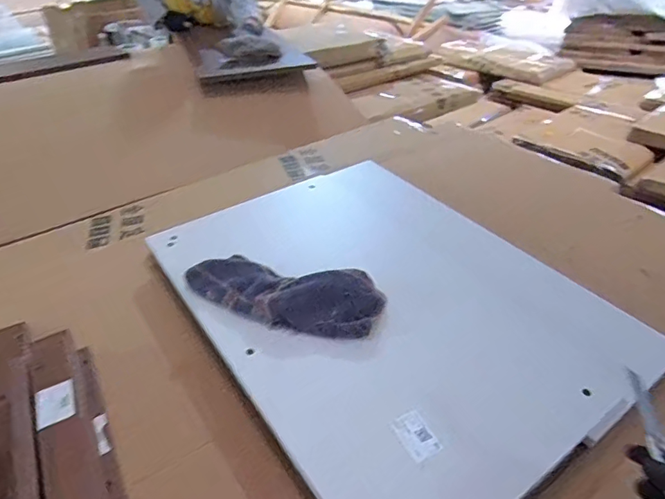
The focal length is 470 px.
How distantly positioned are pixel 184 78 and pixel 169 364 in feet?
3.405

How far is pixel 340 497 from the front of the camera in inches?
20.34

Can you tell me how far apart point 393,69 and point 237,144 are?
75.9cm

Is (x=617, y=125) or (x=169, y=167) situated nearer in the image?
(x=169, y=167)

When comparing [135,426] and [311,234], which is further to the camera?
[311,234]

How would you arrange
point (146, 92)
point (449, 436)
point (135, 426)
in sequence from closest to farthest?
point (449, 436), point (135, 426), point (146, 92)

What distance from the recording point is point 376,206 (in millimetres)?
1023

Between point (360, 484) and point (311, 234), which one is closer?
point (360, 484)

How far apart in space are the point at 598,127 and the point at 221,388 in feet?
7.952

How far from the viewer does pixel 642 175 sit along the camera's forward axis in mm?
2037

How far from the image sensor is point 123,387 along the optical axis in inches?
27.68

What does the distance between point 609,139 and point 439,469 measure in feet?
7.208

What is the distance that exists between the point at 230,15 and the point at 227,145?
832 mm

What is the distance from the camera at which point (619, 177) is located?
2.082m

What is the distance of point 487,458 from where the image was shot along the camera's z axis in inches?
22.42

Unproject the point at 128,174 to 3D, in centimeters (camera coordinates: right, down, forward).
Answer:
(-64.4, -23.6, 147.7)

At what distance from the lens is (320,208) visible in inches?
40.27

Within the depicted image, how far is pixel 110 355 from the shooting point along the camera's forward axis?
74.2 centimetres

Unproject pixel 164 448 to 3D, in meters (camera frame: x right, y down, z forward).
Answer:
(-0.228, 0.270, 0.637)

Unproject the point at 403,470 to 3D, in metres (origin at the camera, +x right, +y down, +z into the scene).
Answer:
(0.082, 0.255, 0.541)

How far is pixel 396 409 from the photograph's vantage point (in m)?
0.599

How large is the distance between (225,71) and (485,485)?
1.378 metres

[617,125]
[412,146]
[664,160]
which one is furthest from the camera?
[617,125]
